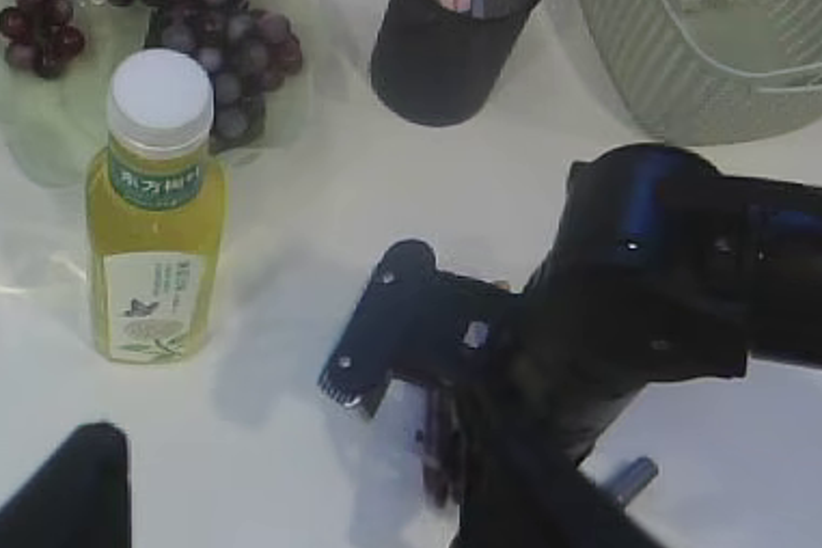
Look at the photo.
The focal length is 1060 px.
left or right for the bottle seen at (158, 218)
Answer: left
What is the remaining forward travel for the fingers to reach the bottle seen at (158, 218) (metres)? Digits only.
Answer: 0.31
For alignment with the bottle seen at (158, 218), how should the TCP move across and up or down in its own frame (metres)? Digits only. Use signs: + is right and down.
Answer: -0.06, 0.09
